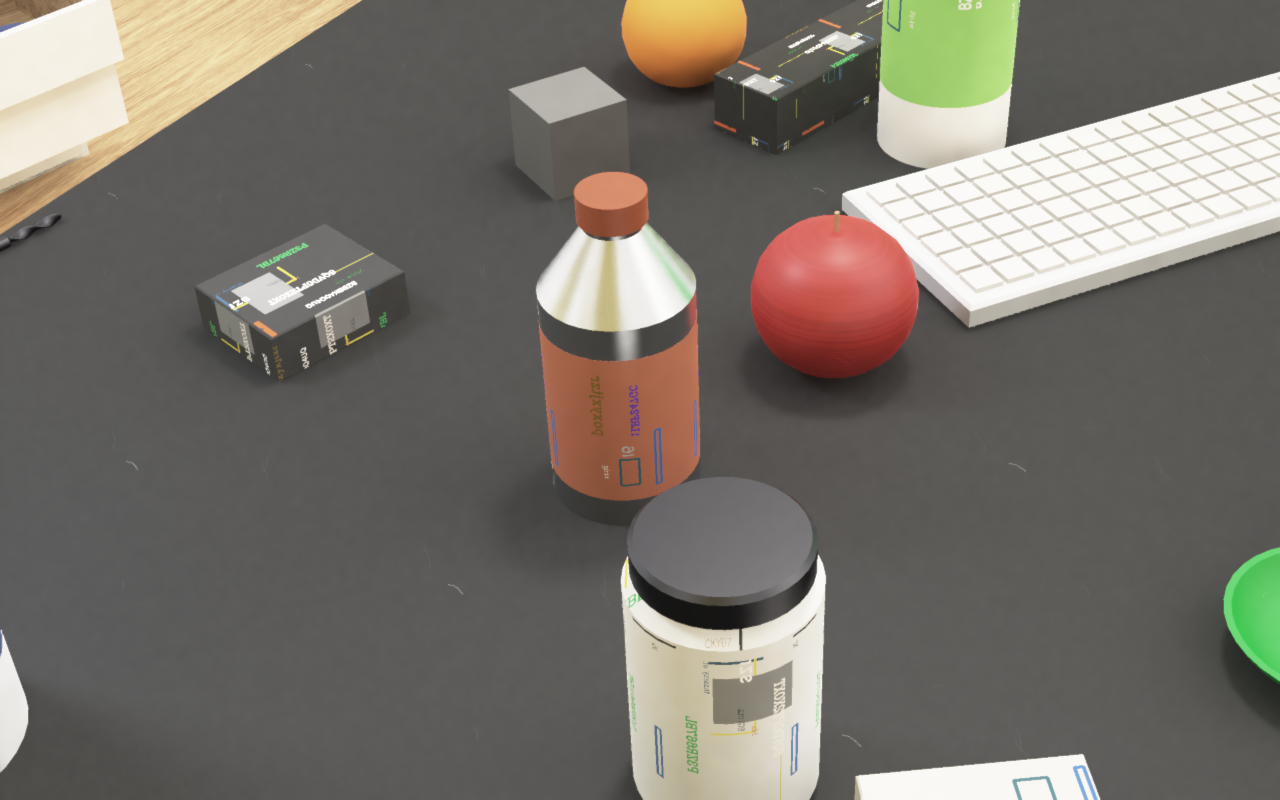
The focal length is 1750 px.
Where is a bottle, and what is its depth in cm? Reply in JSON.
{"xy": [618, 356], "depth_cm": 72.4}
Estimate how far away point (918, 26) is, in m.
0.970
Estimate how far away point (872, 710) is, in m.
0.688
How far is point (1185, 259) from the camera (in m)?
0.928
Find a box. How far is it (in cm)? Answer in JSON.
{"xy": [803, 79], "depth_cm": 103.2}
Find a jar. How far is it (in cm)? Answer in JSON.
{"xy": [724, 643], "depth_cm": 57.6}
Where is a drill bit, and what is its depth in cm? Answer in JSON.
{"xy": [29, 230], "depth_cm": 99.5}
